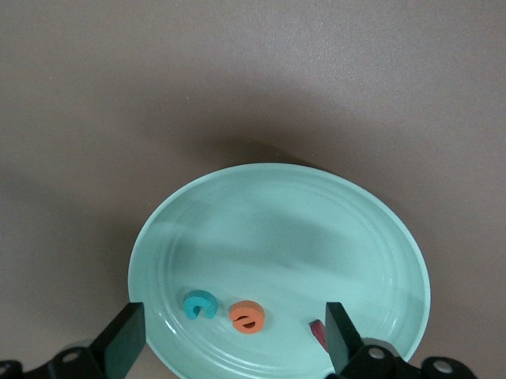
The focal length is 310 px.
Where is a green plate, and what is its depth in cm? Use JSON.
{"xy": [290, 238], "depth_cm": 21.0}
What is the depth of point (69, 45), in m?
0.186
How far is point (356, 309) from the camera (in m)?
0.222
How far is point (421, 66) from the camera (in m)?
0.171
